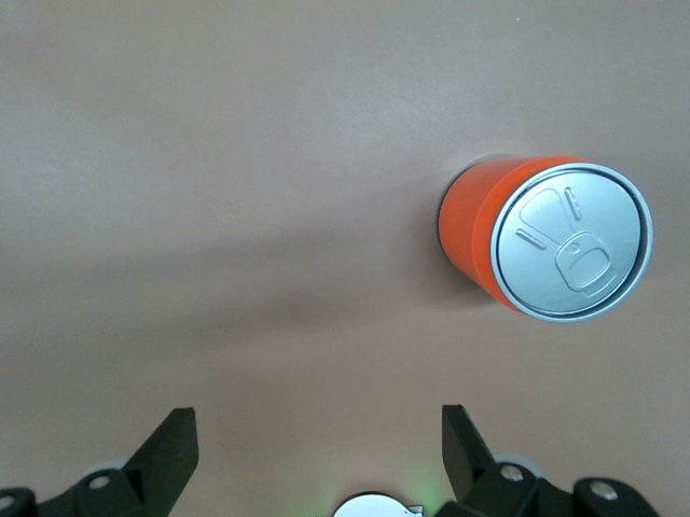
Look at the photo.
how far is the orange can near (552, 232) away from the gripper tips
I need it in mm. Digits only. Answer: 340
